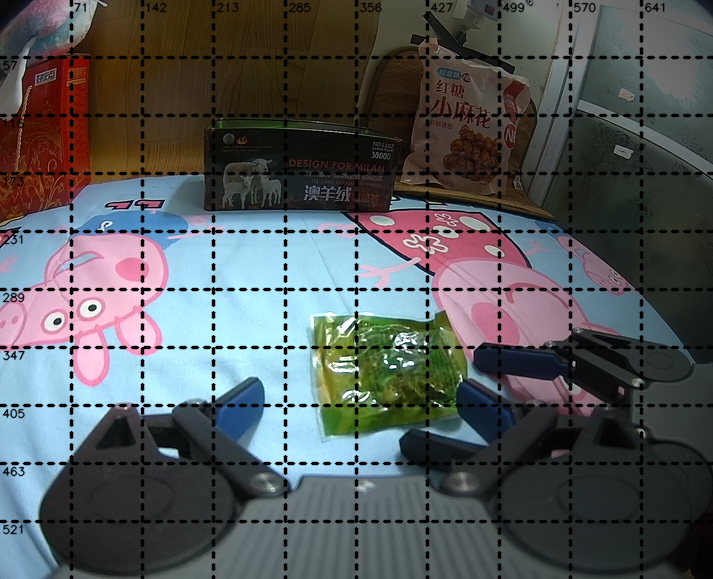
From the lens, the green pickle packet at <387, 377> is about 0.16 m away.
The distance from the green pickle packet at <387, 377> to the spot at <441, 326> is 0.05 m.
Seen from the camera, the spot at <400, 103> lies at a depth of 0.46 m.
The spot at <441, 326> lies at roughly 0.20 m from the camera.
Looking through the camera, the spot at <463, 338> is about 0.21 m away.
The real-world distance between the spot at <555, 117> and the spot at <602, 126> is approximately 0.12 m.
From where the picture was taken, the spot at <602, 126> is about 0.44 m away.
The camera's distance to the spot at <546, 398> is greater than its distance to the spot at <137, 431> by 0.12 m.
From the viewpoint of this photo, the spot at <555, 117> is 0.53 m away.
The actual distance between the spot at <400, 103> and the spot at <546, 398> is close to 0.47 m.
